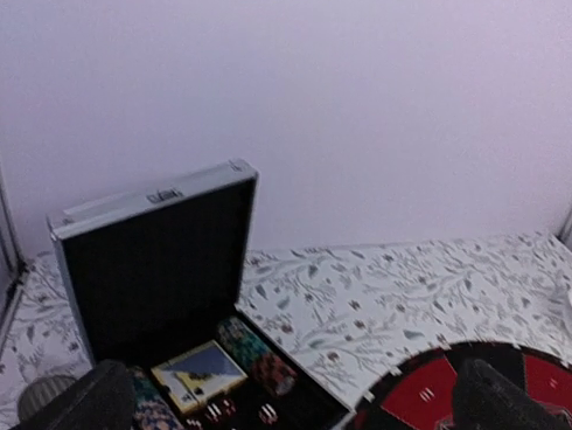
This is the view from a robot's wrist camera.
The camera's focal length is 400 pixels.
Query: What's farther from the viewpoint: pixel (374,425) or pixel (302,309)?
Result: pixel (302,309)
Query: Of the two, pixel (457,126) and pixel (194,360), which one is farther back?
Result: pixel (457,126)
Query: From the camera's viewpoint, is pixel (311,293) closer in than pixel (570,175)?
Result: Yes
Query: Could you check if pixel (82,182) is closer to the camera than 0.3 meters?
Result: No
